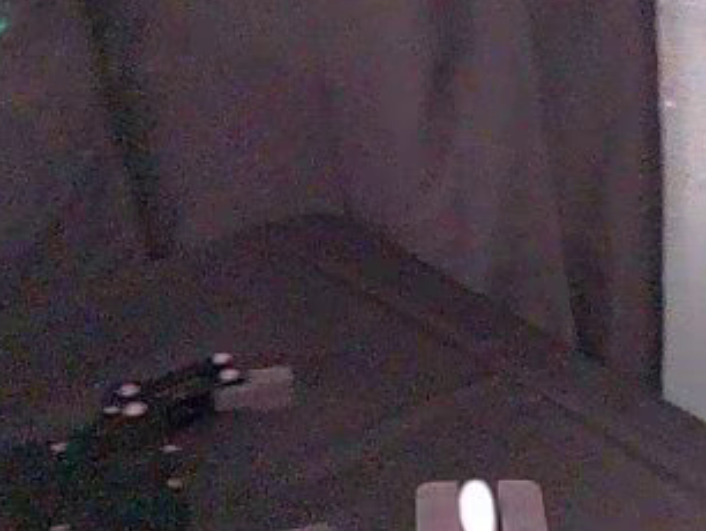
The z-distance from the camera to the spot at pixel (128, 75) is 76.6cm.
The z-distance from the camera to the spot at pixel (469, 416) is 56.7cm.
The z-distance from the camera to the spot at pixel (538, 257) is 93.5cm.
The z-distance from the camera to the spot at pixel (47, 190) is 76.8cm.
The z-distance from the camera to the spot at pixel (508, 322) is 65.9cm.
The z-distance from the camera to the spot at pixel (176, 455) is 37.7cm.
The estimated depth of the spot at pixel (183, 322) from the camera is 73.4cm.
